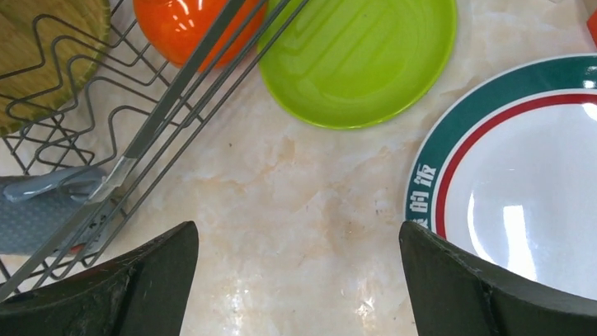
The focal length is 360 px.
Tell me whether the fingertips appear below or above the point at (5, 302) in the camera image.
above
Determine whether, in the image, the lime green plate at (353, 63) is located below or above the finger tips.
above
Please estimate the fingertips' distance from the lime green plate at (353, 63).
17.2 centimeters
